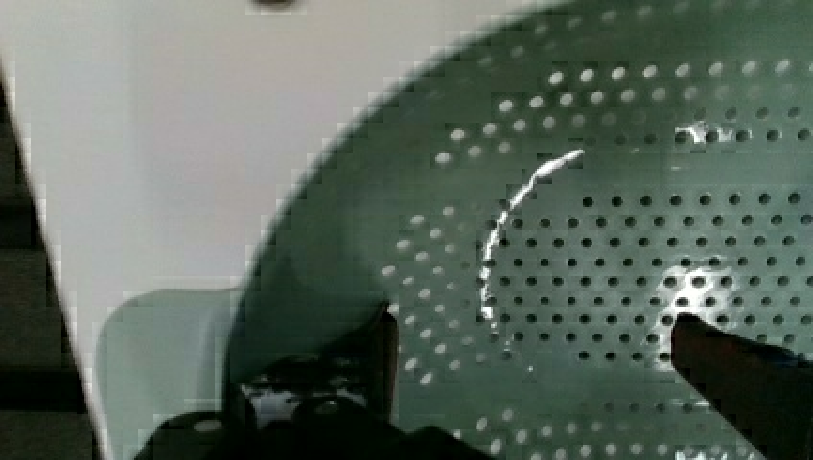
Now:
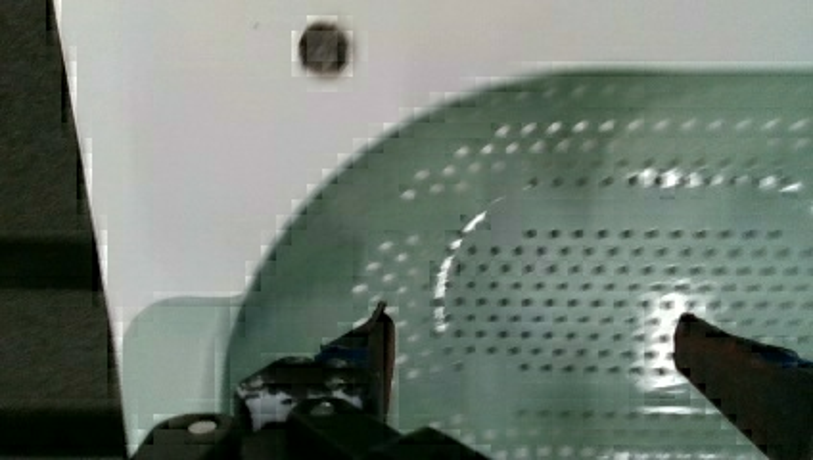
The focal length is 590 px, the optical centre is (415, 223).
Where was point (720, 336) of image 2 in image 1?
on the gripper
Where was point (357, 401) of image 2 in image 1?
on the gripper
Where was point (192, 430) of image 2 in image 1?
on the gripper
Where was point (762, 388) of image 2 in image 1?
on the gripper
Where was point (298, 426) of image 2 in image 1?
on the gripper
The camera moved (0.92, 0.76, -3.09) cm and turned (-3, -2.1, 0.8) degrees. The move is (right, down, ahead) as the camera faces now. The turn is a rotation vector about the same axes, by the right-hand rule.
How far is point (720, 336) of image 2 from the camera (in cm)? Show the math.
In image 1: it moves with the camera, so can't triangulate
Depth ≈ 14.9 cm
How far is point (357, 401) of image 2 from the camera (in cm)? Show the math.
In image 1: it moves with the camera, so can't triangulate
Depth ≈ 10.8 cm
